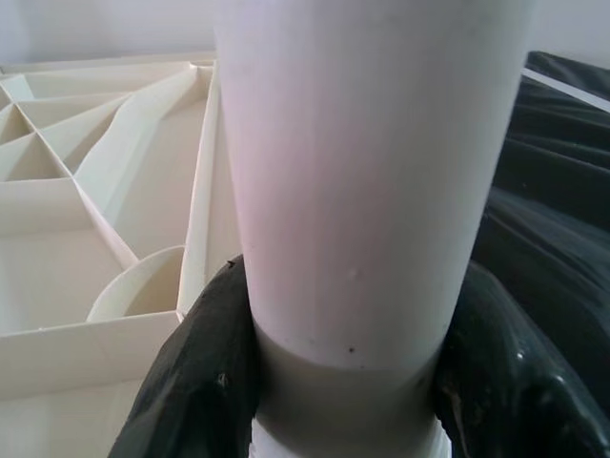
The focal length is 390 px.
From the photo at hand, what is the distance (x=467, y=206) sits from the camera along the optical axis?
0.053 meters

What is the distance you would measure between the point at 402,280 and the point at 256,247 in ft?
0.070

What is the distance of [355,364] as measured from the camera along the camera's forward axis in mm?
58

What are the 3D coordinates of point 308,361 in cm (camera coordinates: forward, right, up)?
(6.0, 0.0, -2.1)

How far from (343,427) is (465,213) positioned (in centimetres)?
4.1

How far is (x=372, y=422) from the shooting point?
65 millimetres

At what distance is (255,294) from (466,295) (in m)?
0.034

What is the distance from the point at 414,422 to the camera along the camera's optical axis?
0.067 m

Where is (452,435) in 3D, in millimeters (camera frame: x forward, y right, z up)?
(63, 24, -34)

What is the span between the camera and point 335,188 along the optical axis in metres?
0.050

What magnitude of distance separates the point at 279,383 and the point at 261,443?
0.020 m

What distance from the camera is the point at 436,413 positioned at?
68mm

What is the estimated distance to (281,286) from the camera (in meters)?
0.056

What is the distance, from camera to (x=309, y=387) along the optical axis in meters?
0.063

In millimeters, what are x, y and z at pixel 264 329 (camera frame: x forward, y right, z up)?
(62, -7, -17)

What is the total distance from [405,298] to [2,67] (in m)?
0.562

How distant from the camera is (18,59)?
0.454 meters
